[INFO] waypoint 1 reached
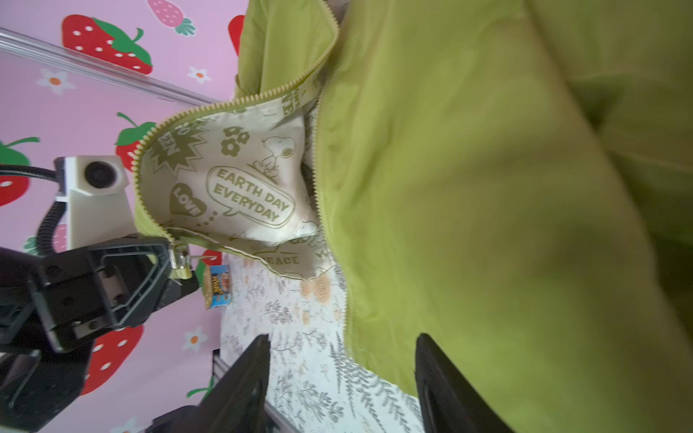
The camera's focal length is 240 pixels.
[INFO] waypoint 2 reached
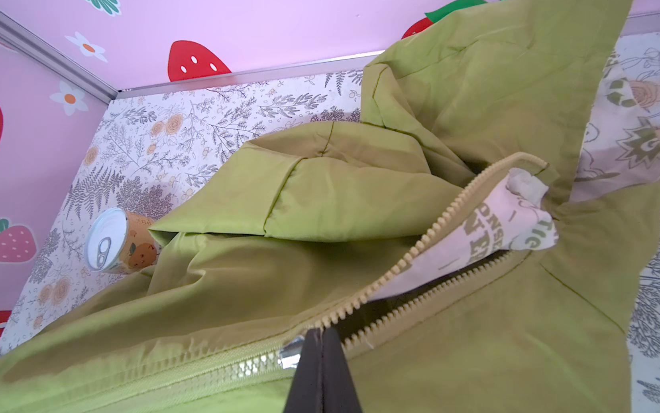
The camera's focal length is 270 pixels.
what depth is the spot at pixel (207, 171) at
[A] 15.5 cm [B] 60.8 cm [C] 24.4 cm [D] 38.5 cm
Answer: D
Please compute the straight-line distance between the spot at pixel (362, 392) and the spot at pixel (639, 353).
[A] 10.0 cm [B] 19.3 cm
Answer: B
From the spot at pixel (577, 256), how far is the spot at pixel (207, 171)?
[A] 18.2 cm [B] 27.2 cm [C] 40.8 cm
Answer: C
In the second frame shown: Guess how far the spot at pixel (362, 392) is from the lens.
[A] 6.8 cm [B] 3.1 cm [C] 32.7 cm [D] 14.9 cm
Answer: D
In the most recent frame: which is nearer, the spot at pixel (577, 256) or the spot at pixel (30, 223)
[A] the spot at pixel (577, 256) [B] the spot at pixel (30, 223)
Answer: A
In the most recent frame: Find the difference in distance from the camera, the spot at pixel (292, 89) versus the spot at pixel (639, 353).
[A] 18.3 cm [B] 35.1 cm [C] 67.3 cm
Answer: A
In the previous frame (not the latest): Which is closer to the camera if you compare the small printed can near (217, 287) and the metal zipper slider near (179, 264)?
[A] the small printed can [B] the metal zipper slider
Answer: B
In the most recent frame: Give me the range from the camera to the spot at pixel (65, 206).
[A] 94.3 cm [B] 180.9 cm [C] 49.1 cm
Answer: C
